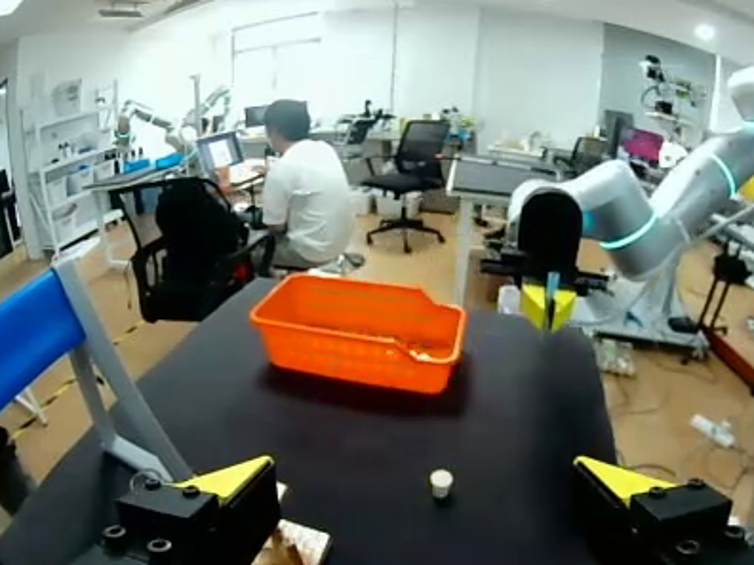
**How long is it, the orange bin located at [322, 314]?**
Approx. 32.2 centimetres

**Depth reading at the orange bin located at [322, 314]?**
Approx. 65.4 centimetres

